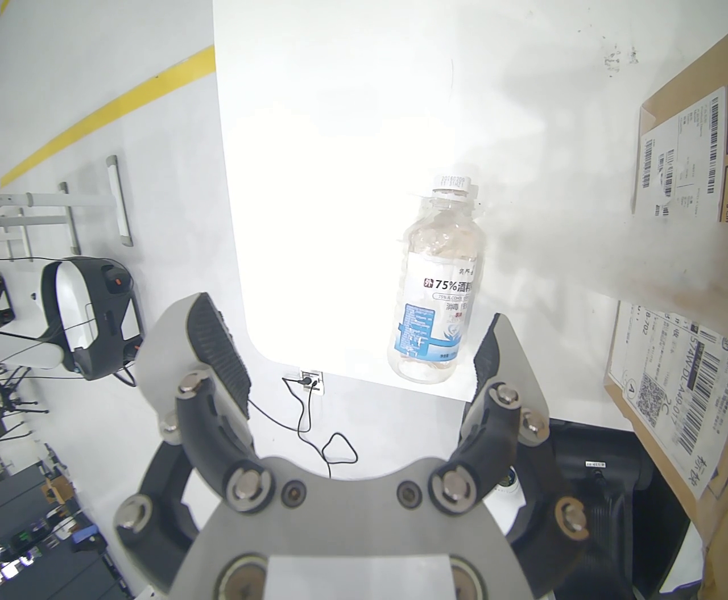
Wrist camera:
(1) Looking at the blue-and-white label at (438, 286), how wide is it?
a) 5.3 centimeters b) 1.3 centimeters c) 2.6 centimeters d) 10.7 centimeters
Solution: a
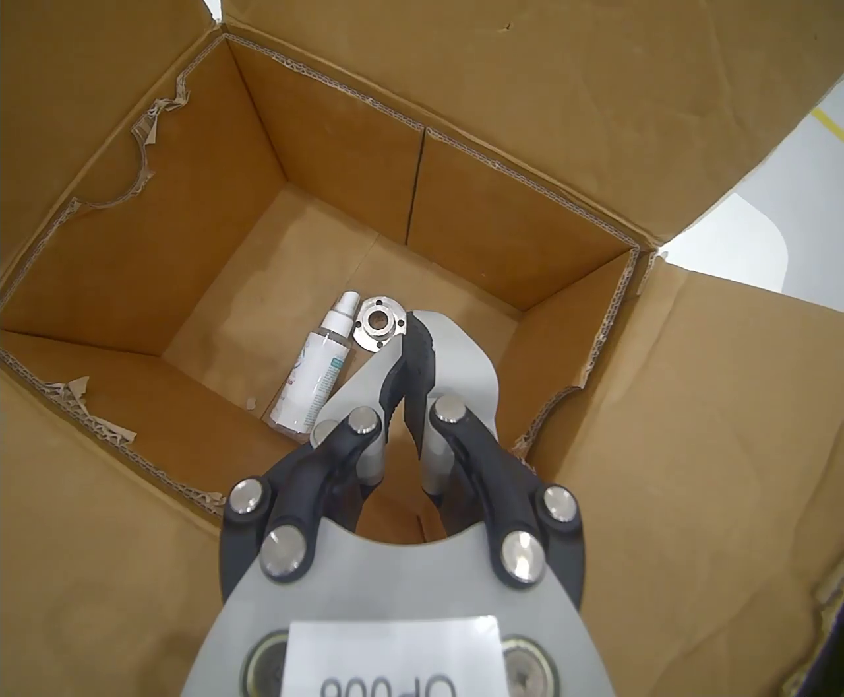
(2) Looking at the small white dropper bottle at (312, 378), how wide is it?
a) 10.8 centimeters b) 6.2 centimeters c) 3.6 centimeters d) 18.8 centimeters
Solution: c
